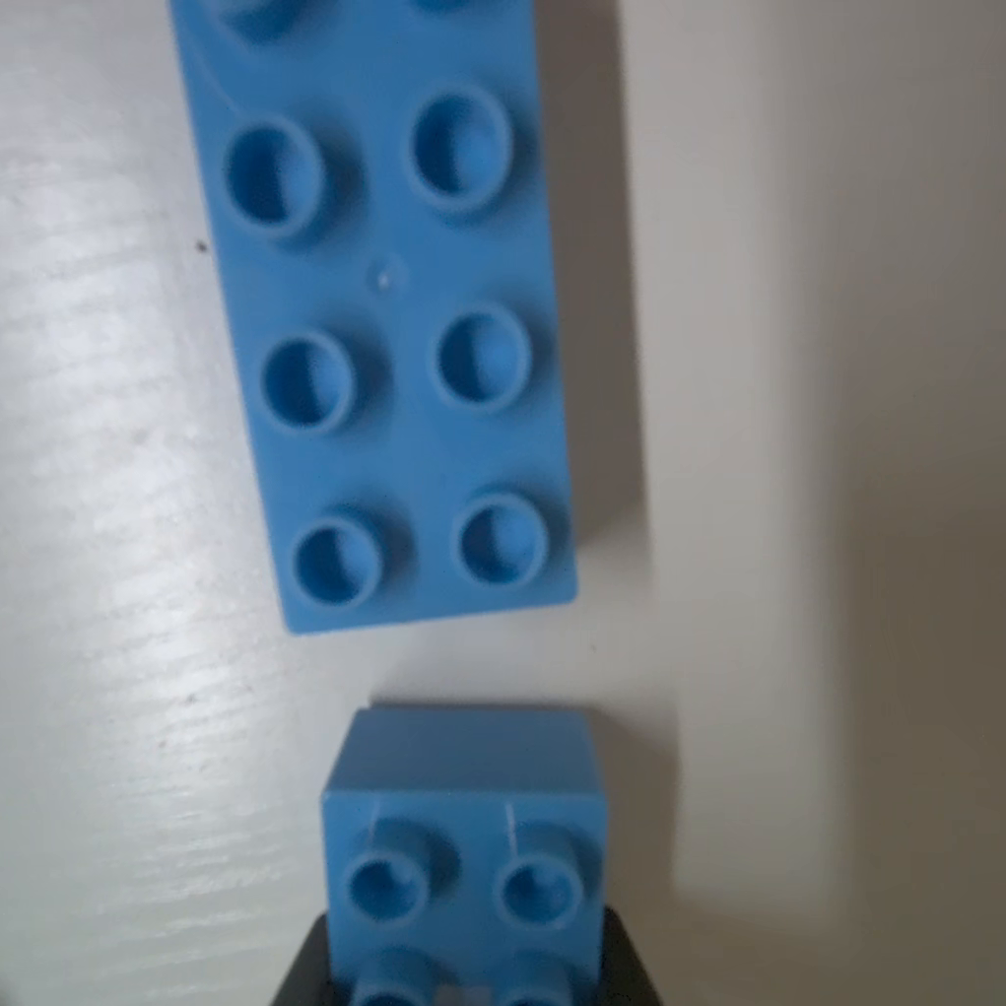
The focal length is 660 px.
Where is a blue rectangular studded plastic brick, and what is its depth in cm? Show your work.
Location: (462, 802)
Edges: (330, 944), (600, 944)
Size in the image = 600 - 330 = 270 px
Physical size: about 3.1 cm
Distance from the camera = focal length * physical size / size in the image = 660 * 3.1 / 270 = 7.6 cm
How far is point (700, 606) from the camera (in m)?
0.091
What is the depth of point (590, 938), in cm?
7.5
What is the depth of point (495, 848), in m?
0.074
